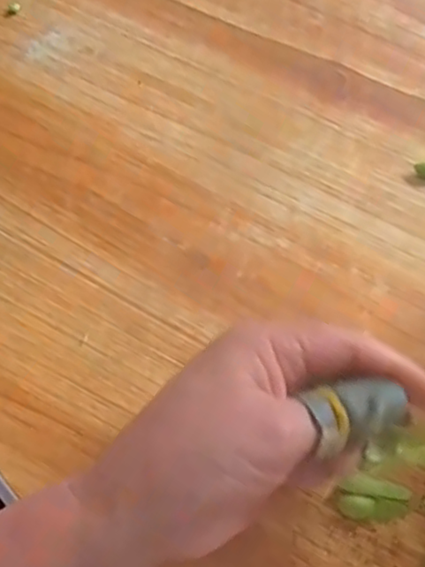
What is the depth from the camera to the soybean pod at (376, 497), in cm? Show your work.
Edges: (335, 489), (408, 511)
Real size parallel to the image plane ≈ 3.4 cm
Apparent size = √((408 - 335)² + (511 - 489)²) = 76 px
Focal length ≈ 660 px
Distance from the camera = focal length × real size / apparent size = 660 × 3.4 / 76 = 29.5 cm
